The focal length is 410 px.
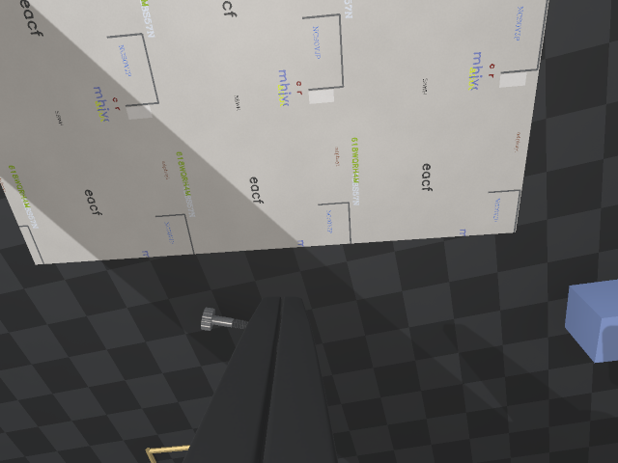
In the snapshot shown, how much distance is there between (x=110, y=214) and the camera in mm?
246

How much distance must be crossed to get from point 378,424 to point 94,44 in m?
0.312

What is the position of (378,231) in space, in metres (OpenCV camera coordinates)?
(0.041, 0.000, 0.247)

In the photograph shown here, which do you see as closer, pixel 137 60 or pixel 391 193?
pixel 137 60

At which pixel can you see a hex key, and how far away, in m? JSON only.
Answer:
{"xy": [164, 449], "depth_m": 0.333}

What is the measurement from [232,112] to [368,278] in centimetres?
12.9

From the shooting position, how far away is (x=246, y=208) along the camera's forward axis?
24.3 cm

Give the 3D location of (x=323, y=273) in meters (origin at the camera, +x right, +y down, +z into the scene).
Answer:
(0.009, 0.026, 0.261)

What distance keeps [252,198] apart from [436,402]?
0.676ft

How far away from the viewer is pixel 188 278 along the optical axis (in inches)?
10.43

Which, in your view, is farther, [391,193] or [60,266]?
[60,266]

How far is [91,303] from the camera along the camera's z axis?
0.275 m

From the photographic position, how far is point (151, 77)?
0.696 ft

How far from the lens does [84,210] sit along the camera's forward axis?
0.246 meters

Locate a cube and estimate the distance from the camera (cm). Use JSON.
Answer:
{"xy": [594, 318], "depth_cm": 23.9}

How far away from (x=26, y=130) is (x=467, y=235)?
25.6 cm

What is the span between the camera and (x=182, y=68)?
21.0cm

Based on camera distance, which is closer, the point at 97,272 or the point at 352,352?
the point at 97,272

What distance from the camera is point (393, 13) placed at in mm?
197

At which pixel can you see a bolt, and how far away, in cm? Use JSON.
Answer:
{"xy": [221, 320], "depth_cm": 26.8}
